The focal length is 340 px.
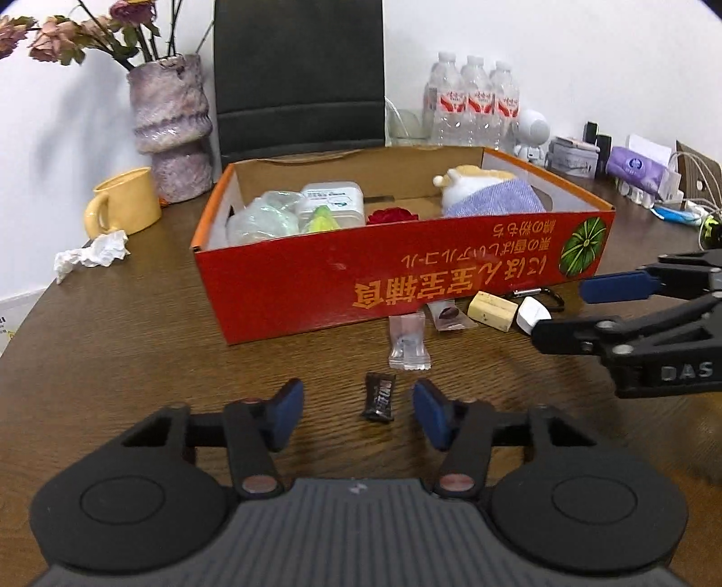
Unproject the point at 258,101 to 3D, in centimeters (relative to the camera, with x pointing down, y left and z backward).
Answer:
(-28.7, 14.5, -40.6)

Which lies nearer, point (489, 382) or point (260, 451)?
point (260, 451)

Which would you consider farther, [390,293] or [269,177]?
[269,177]

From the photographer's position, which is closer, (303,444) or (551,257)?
(303,444)

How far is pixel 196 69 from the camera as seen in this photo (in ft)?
1.226

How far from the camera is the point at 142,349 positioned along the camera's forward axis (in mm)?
204

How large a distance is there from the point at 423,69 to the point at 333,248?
0.539m

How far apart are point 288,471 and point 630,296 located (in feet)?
0.730

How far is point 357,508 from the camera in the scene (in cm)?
5.2

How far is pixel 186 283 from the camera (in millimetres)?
271

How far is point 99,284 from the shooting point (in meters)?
0.279

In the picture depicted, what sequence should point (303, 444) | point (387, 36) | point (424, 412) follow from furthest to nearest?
1. point (387, 36)
2. point (303, 444)
3. point (424, 412)

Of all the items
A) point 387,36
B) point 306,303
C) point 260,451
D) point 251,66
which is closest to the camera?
point 260,451

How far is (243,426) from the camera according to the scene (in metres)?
0.081

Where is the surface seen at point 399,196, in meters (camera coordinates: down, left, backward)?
(-0.133, -0.050, -0.408)

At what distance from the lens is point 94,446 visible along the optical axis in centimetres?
13.8

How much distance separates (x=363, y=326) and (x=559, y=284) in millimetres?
175

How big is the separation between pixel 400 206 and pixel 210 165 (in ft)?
1.092

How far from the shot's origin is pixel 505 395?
0.555 feet

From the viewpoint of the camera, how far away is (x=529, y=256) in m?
0.222

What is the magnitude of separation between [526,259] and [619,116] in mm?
842

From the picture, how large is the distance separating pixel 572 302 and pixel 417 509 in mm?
247

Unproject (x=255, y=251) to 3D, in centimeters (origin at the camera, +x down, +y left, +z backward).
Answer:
(-2.7, 5.5, -16.9)
